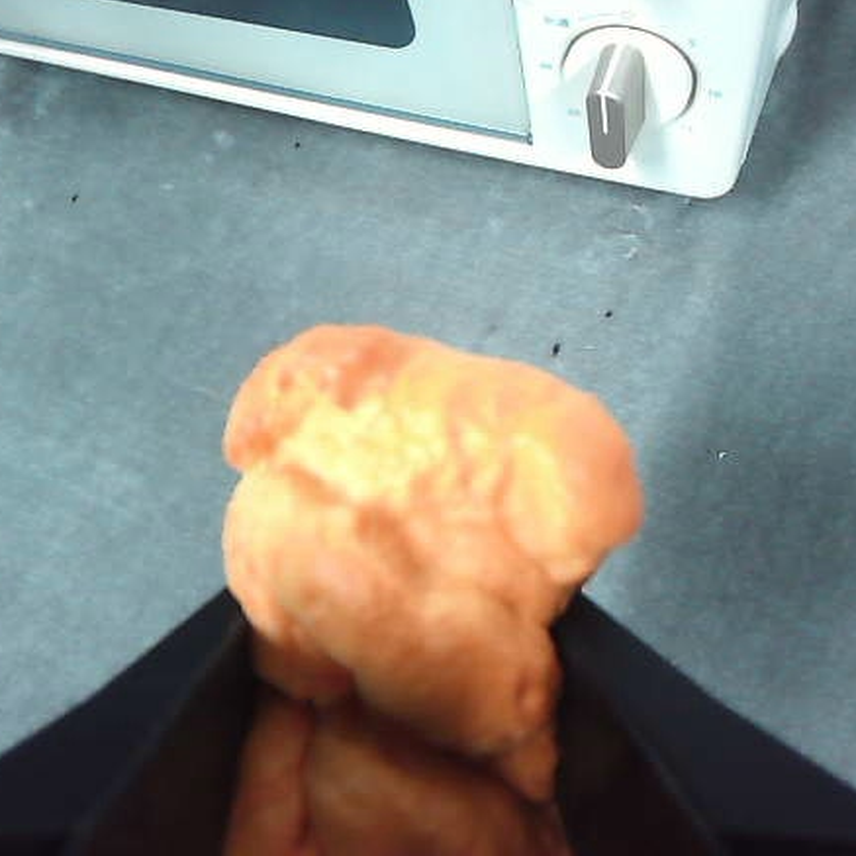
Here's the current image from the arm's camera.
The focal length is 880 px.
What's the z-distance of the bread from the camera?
103 mm
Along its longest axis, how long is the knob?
33 mm
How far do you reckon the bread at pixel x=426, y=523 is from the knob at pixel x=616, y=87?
161 mm
